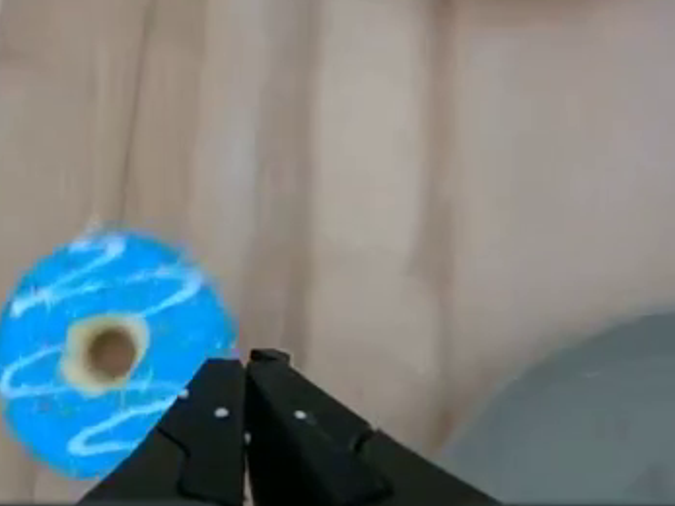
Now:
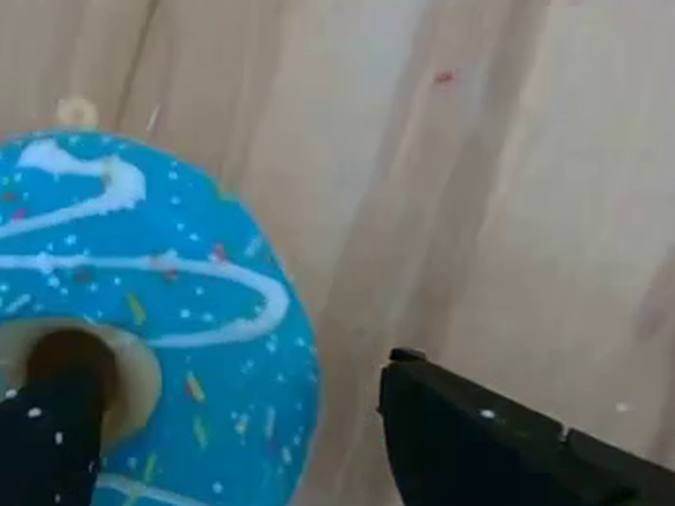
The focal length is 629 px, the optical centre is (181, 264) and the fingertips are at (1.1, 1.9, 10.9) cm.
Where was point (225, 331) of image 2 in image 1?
[173, 299]
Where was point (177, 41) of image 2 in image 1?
[140, 175]
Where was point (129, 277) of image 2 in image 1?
[124, 288]
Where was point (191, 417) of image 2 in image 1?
[166, 343]
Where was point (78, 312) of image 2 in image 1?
[106, 309]
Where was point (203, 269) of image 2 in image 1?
[157, 275]
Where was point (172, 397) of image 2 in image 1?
[159, 332]
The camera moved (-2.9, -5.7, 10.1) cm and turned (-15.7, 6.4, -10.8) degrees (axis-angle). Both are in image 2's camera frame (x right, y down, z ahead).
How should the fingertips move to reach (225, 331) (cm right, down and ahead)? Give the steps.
In image 1: (173, 299)
Lens distortion: small
Without the rotation = (173, 299) rotated by (15.7, -6.4, 10.8) degrees = (111, 116)
Parallax in y = 116 − 331 = -215 px
Pixels from centre = 116 − 264 = -148 px
Depth = (focal length × move down − pixels from centre × move ahead) ÷ parallax = (629 × (-5.7) − (-148) × 10.1) ÷ (-215) = (-3585.3 − (-1494.8)) ÷ (-215) = -2090.5 ÷ (-215) = 9.7 cm
Right of the camera = (x − centre x) × depth ÷ focal length = (225 − 181) × 9.7 ÷ 629 = 0.7 cm
Down from the camera = (y − centre y) × depth ÷ focal length = (331 − 264) × 9.7 ÷ 629 = 1.0 cm
Offset = (right, down, depth) − fingertips = (0.7, 1.0, 9.7) − (1.1, 1.9, 10.9) = (-0.4, -0.9, -1.2) cm
Between the fingers? maybe
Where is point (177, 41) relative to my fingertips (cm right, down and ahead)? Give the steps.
In image 1: (140, 175)
Lens distortion: small
Without the rotation = (140, 175) rotated by (15.7, -6.4, 10.8) degrees = (99, -28)
Parallax in x = 99 − 177 = -78 px
Pixels from centre = 99 − 181 = -82 px
Depth = (focal length × move right − pixels from centre × move ahead) ÷ parallax = (629 × (-2.9) − (-82) × 10.1) ÷ (-78) = (-1824.1 − (-828.2)) ÷ (-78) = -995.9 ÷ (-78) = 12.8 cm
Right of the camera = (x − centre x) × depth ÷ focal length = (177 − 181) × 12.8 ÷ 629 = -0.1 cm
Down from the camera = (y − centre y) × depth ÷ focal length = (41 − 264) × 12.8 ÷ 629 = -4.5 cm
Offset = (right, down, depth) − fingertips = (-0.1, -4.5, 12.8) − (1.1, 1.9, 10.9) = (-1.2, -6.4, 1.9) cm
Between the fingers? no
